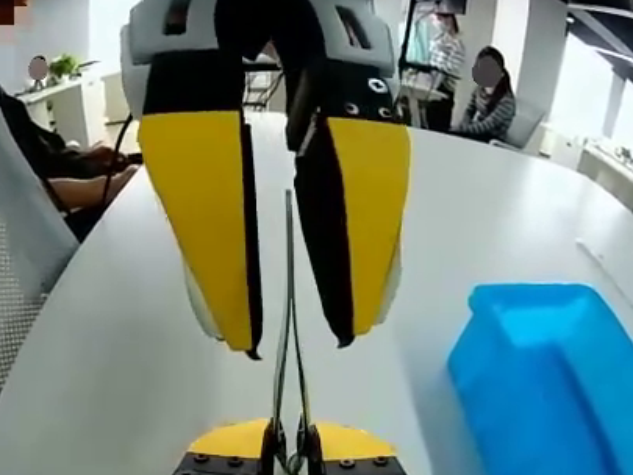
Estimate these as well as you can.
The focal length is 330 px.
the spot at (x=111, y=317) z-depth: 17cm
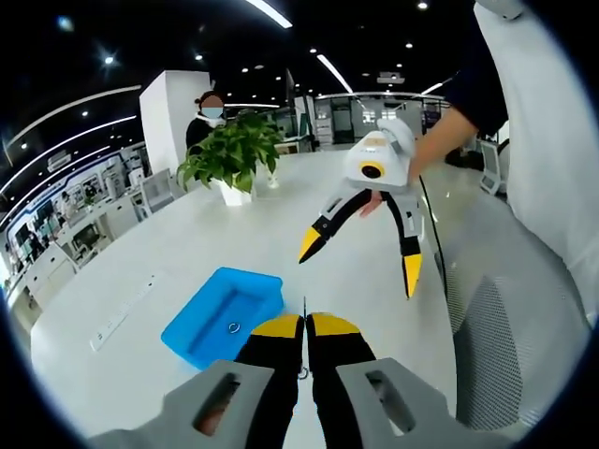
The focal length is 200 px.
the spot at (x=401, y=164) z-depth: 19cm
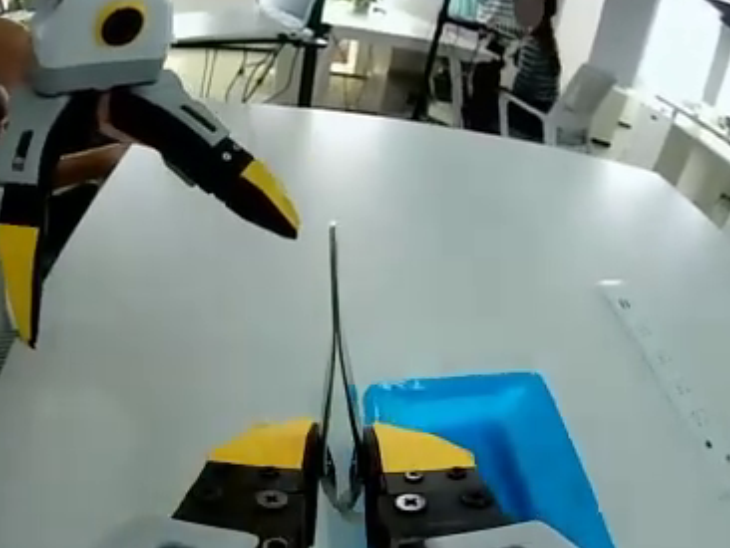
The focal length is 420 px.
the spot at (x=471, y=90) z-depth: 219cm
